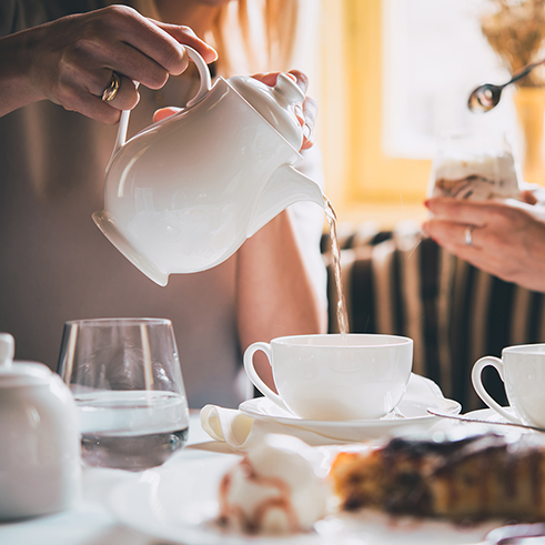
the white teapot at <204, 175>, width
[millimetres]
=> The real-world width of the white teapot at <204, 175> is close to 165 mm.
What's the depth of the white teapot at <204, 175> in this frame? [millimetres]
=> The white teapot at <204, 175> has a depth from the camera of 738 mm.
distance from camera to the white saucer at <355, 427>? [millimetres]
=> The white saucer at <355, 427> has a depth from the camera of 731 mm.
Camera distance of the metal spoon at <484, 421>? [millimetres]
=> In camera coordinates, the metal spoon at <484, 421> has a depth of 771 mm.
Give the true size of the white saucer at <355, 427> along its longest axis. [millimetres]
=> The physical length of the white saucer at <355, 427> comes to roughly 152 mm.
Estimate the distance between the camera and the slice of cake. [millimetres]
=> Judging by eye, the slice of cake is 573 mm from the camera.
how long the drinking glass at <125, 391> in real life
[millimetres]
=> The longest side of the drinking glass at <125, 391> is approximately 96 mm.
